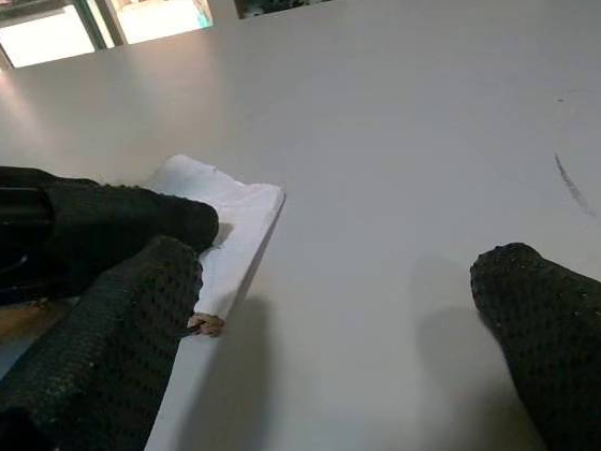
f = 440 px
From where the picture was taken, the spot at pixel (322,238) is about 0.151m away.
The photo places the spot at pixel (544,285) at a depth of 0.076m.
In the real scene, the spot at pixel (573,124) and the spot at pixel (322,238) are separated by 0.111m, point to point.
The z-distance from the camera to the spot at pixel (298,307) is 0.126m.
Seen from the camera, the spot at pixel (64,337) lies at a depth of 0.063m.
